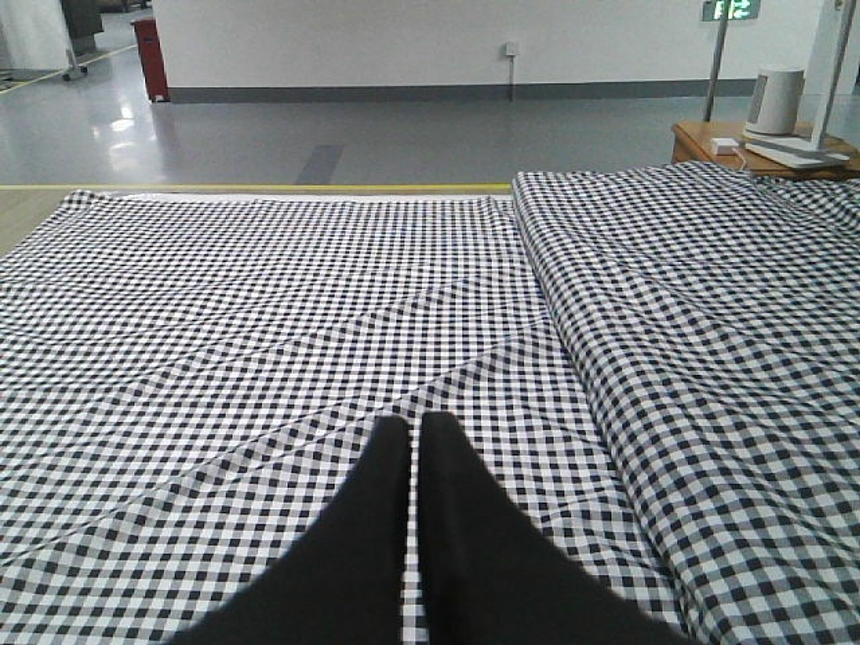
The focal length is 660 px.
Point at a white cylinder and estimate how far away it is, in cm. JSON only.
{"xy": [777, 93], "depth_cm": 181.4}
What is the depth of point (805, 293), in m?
0.903
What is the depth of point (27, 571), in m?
0.631
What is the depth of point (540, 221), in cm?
121.7
